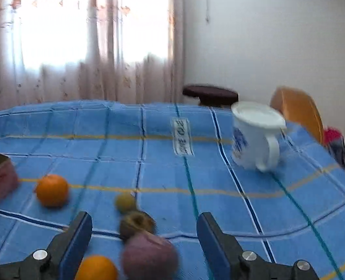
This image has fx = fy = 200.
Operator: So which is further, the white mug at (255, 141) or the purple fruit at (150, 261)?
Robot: The white mug.
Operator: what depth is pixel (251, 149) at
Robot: Approximately 319 millimeters.
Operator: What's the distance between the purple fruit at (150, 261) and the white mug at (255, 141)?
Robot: Approximately 253 millimeters.
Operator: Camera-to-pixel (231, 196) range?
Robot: Approximately 266 millimeters.
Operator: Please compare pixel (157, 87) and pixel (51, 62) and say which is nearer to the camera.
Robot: Pixel (51, 62).
